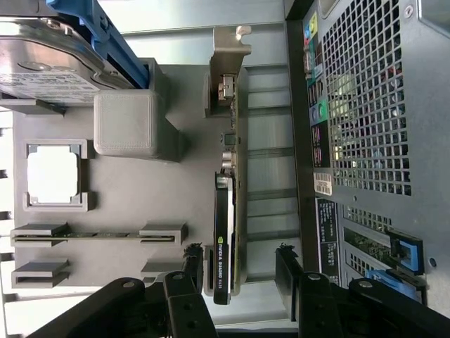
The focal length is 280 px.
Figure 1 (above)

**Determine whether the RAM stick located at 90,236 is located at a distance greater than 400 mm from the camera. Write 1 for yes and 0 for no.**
0

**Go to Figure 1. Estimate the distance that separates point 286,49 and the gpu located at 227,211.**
Roughly 160 mm

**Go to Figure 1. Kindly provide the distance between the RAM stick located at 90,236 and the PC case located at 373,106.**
Roughly 236 mm

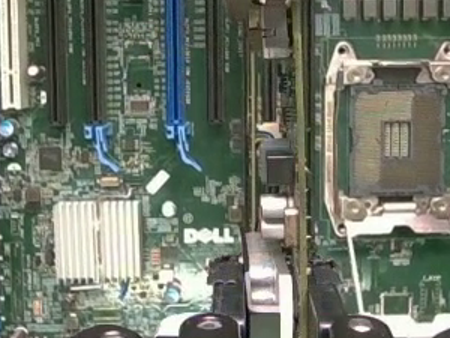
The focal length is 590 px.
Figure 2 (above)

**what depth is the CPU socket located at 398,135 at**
Roughly 309 mm

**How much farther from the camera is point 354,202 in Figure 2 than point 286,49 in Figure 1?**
64 mm

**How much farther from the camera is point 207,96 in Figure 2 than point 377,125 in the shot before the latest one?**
155 mm

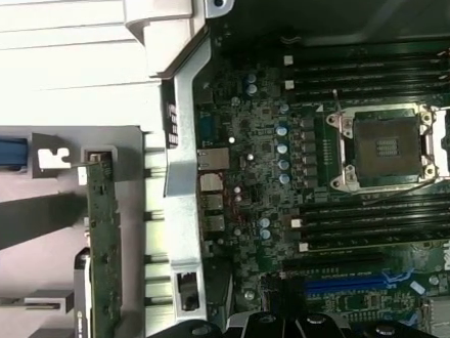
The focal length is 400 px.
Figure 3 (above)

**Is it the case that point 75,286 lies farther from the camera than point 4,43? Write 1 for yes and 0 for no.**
0

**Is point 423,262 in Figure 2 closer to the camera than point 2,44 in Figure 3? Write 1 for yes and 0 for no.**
1

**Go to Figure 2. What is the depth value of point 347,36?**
Roughly 301 mm

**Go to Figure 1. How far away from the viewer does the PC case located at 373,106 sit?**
Roughly 148 mm

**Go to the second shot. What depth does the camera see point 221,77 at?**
Roughly 302 mm

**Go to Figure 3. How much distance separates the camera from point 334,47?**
Roughly 339 mm

